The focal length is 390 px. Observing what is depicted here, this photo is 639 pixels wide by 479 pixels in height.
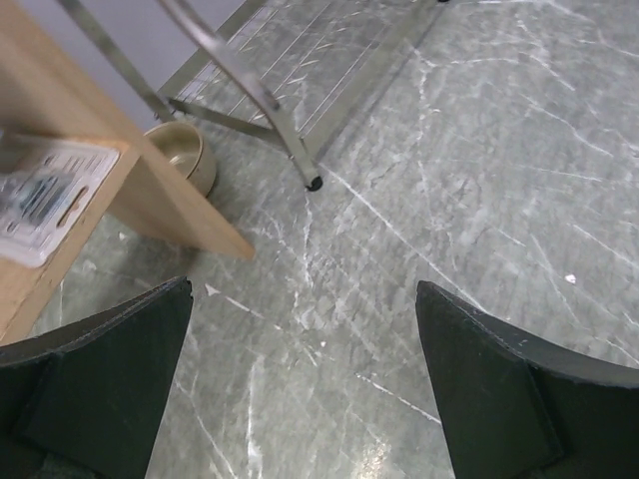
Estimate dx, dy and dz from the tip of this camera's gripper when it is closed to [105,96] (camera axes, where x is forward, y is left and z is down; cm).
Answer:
(12.8, 14.6, -12.2)

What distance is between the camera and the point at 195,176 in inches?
19.92

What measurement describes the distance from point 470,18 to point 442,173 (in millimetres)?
283

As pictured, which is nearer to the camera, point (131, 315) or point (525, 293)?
point (131, 315)

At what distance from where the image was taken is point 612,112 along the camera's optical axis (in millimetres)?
427

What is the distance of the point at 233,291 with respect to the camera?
467 mm

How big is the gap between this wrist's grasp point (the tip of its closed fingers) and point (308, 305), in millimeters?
285

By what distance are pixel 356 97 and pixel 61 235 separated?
16.71 inches

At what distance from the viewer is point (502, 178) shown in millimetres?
430

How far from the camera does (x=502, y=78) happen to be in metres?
0.497

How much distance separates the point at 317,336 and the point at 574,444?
35.9cm

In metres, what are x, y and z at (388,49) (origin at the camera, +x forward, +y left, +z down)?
(0.567, -0.103, -0.281)

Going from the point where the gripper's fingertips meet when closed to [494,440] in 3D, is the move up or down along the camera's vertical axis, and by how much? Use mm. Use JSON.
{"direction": "down", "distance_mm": 25}

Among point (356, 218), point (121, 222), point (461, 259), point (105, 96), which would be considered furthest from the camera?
point (121, 222)

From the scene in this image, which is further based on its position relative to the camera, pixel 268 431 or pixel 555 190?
pixel 555 190

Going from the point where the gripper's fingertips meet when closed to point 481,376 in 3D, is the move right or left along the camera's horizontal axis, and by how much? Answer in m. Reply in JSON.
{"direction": "right", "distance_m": 0.044}

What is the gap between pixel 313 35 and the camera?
0.666 meters

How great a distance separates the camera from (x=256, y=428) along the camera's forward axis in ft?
1.255

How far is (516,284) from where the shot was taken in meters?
0.372

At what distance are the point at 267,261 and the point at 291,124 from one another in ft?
0.534

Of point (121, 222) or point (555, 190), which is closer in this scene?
point (555, 190)

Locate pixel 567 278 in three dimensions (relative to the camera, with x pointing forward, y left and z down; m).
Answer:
(0.360, -0.232, 0.034)

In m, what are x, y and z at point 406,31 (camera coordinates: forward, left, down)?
(0.584, -0.133, -0.317)

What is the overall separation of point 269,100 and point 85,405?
1.151ft

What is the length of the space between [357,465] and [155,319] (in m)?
0.296

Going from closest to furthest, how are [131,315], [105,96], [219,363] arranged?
[131,315] < [105,96] < [219,363]

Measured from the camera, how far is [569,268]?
1.194 ft
